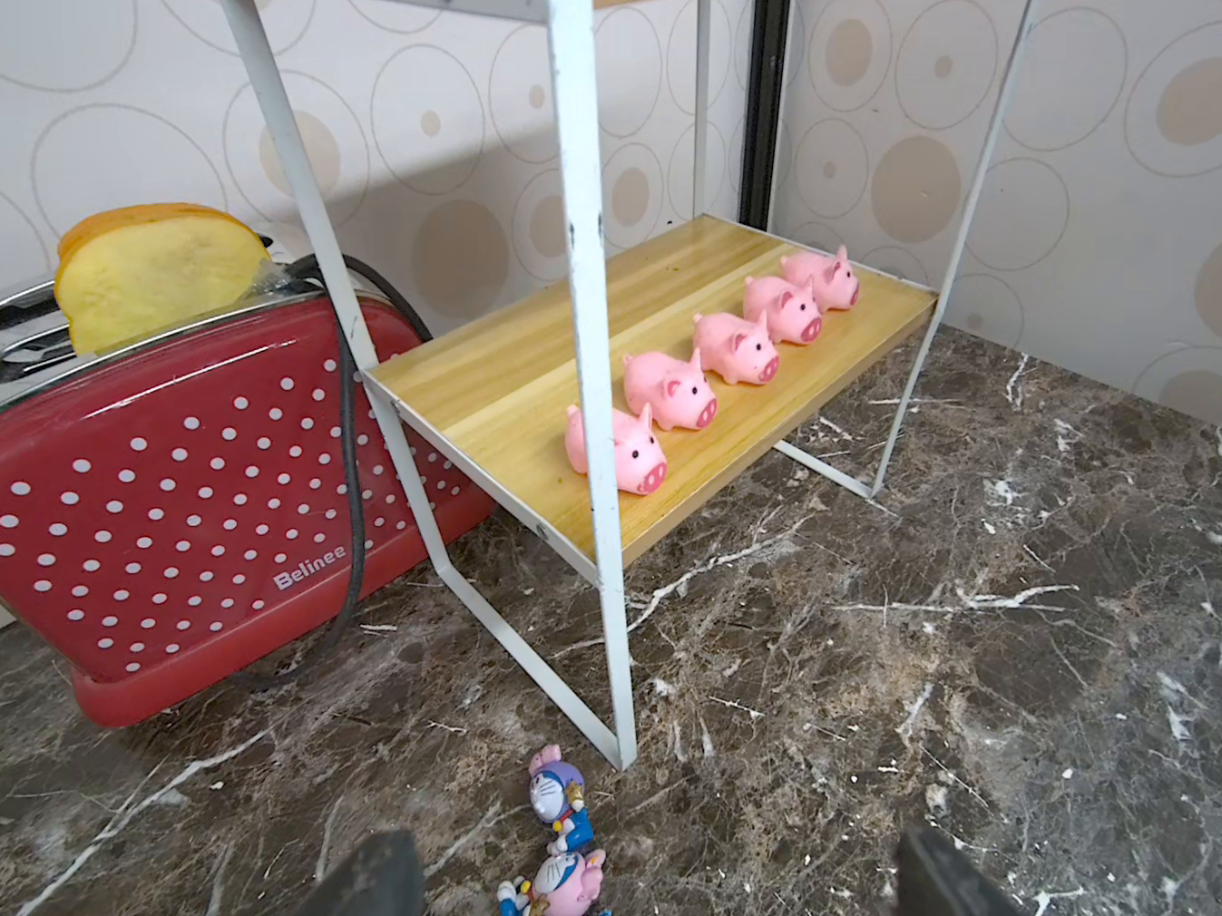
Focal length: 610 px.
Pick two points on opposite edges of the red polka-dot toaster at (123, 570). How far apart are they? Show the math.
Actual size ≈ 21.2 cm
Edges: (121, 725), (128, 348)
Size in pixels = sqrt((128 - 121)^2 + (725 - 348)^2) = 377 px
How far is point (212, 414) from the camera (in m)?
0.314
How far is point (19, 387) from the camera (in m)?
0.282
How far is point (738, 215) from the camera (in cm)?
84.9
